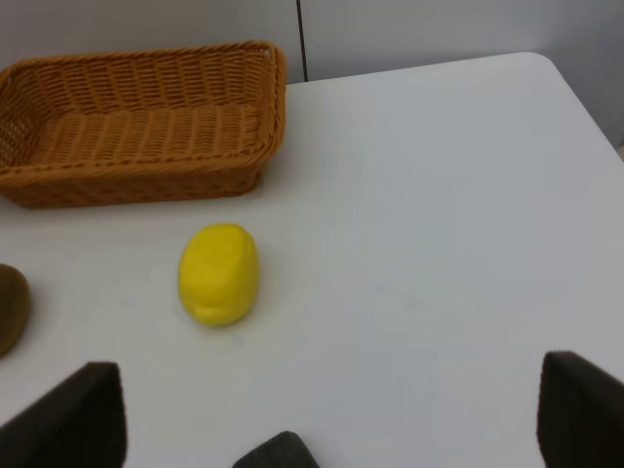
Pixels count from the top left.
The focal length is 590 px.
How far is the eraser block from where the picture was taken?
Answer:
36.9 cm
Check whether the width of the lemon is under 10 cm. Reply YES or NO.
Answer:
YES
Work out which of the lemon and the light basket is closer to the camera.
Answer:
the lemon
